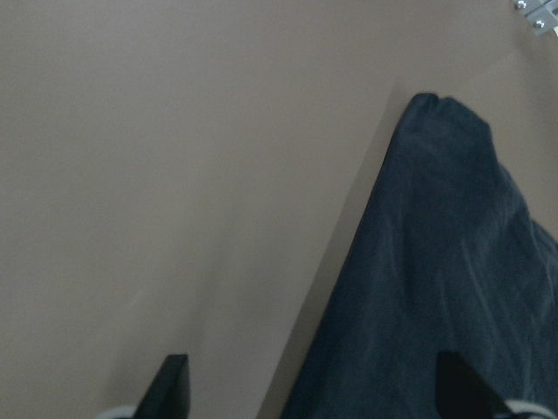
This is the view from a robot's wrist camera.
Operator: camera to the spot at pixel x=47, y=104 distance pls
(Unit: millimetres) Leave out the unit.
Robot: 199
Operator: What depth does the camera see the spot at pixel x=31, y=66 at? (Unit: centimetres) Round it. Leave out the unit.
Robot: 20
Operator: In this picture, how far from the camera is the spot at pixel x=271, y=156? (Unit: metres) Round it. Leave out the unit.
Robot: 0.25
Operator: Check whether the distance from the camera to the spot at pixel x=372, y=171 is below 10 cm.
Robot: no
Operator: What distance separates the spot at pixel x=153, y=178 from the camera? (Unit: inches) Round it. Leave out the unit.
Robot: 8
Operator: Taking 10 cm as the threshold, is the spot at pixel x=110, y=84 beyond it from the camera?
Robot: yes
